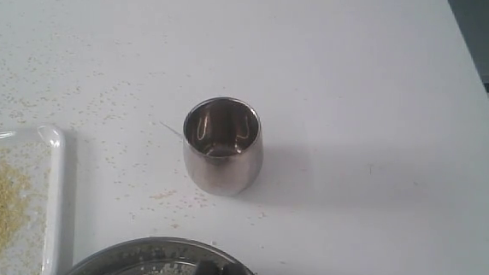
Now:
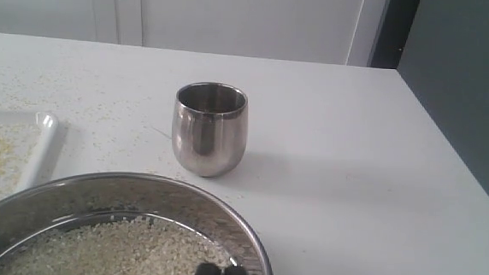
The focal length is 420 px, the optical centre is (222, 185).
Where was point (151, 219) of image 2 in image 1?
[179, 266]
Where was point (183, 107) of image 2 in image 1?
[194, 150]
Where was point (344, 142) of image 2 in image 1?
[371, 113]
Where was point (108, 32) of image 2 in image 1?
out of view
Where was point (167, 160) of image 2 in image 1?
[184, 172]
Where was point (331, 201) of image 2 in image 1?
[355, 211]
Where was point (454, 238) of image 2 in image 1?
[481, 247]
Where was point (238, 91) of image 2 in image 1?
[250, 112]
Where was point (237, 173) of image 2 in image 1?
[256, 183]
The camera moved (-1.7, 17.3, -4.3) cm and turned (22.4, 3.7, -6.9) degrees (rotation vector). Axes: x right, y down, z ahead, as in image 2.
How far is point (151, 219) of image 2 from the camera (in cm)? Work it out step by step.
In image 1: (179, 266)
Lens distortion: small
Without the rotation = (179, 266) rotated by (-22.4, -3.7, 6.9) degrees = (119, 453)
Disparity in y = 453 - 219 = 234 px
Pixels from centre = 453 - 185 = 268 px
Depth = (focal length * move down - pixels from centre * move ahead) / disparity = (420 * 17.3 - 268 * (-4.3)) / 234 = (7266 - (-1152.4)) / 234 = 8418.4 / 234 = 36.0 cm
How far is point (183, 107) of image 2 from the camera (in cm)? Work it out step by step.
In image 1: (194, 150)
Lens distortion: small
Without the rotation = (194, 150) rotated by (-22.4, -3.7, 6.9) degrees = (159, 313)
Disparity in y = 313 - 107 = 206 px
Pixels from centre = 313 - 185 = 128 px
Depth = (focal length * move down - pixels from centre * move ahead) / disparity = (420 * 17.3 - 128 * (-4.3)) / 206 = (7266 - (-550.4)) / 206 = 7816.4 / 206 = 37.9 cm
